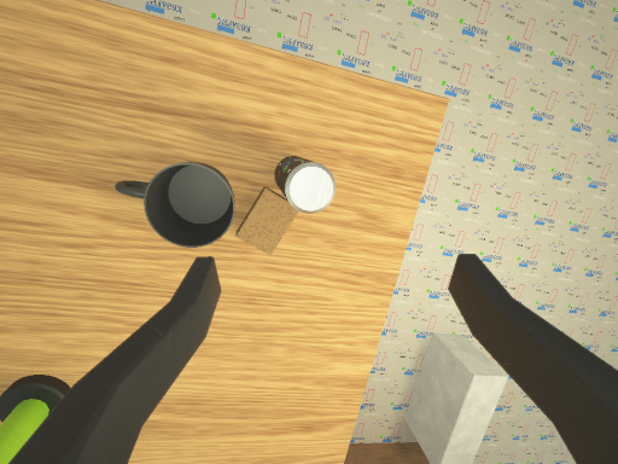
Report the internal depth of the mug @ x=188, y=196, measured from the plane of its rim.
7.8 cm
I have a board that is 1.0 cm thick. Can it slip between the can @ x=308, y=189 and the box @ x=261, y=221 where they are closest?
no
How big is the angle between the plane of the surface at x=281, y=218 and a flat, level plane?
0°
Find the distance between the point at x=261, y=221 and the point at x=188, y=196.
10.1 cm
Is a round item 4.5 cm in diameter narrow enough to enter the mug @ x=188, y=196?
yes
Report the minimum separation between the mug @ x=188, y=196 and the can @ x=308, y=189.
5.5 cm
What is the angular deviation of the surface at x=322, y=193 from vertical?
90°
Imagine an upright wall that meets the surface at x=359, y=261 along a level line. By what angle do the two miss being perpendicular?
0°
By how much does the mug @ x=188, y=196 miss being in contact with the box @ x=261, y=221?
2.3 cm
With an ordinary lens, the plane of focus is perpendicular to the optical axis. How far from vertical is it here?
70°
